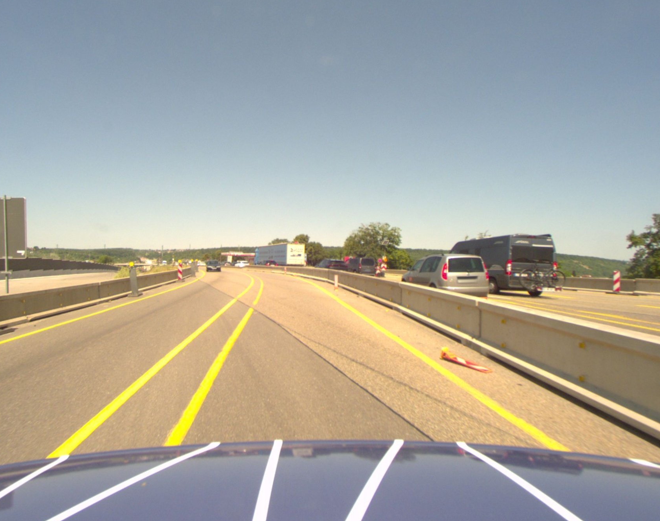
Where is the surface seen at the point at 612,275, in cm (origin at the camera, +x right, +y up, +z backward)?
(1360, -74, -1991)

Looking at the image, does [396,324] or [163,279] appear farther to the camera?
[163,279]

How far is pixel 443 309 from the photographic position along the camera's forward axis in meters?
7.18

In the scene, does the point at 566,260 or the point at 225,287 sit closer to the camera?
the point at 566,260

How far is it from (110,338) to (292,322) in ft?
13.5

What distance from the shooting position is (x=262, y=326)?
27.1ft

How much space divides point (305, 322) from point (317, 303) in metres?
3.64

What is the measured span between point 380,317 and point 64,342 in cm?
753

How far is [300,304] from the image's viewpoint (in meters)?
12.0

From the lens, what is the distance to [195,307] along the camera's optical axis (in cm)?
1142

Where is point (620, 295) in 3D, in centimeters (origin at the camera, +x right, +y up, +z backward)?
(1395, -175, -1993)

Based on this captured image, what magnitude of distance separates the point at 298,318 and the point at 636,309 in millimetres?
11515

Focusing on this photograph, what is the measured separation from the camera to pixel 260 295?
14881 mm

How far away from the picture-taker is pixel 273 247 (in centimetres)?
5197

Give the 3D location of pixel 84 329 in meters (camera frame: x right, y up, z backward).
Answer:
(-6.01, -1.69, -7.84)

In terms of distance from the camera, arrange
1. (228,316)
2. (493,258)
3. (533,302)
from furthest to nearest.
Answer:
(493,258) > (533,302) > (228,316)

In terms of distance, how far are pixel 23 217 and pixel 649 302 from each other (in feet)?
77.8

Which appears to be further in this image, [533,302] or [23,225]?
[533,302]

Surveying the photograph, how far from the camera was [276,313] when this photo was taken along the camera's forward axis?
10.1 metres

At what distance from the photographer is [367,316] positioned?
993cm

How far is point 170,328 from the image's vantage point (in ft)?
26.1

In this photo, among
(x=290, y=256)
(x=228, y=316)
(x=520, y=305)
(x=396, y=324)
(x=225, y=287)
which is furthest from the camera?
(x=290, y=256)

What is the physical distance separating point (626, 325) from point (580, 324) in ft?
3.01
